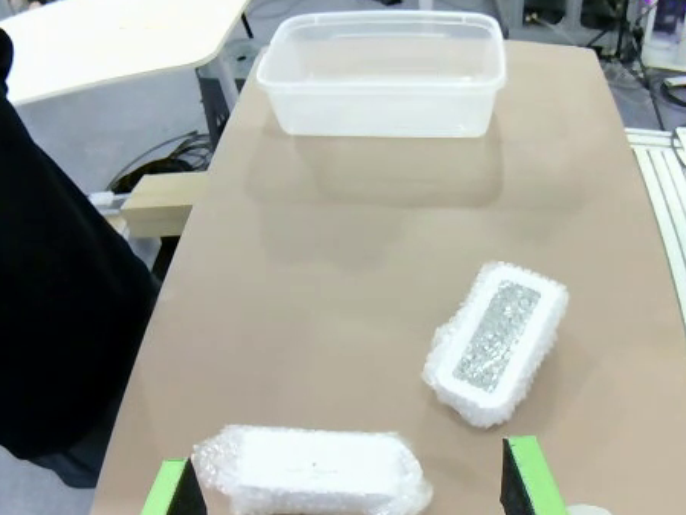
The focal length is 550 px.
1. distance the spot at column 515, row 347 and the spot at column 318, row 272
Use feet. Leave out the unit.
0.8
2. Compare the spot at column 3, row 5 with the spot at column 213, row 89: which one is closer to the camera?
spot at column 213, row 89
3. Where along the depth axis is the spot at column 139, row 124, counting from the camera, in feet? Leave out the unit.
8.0
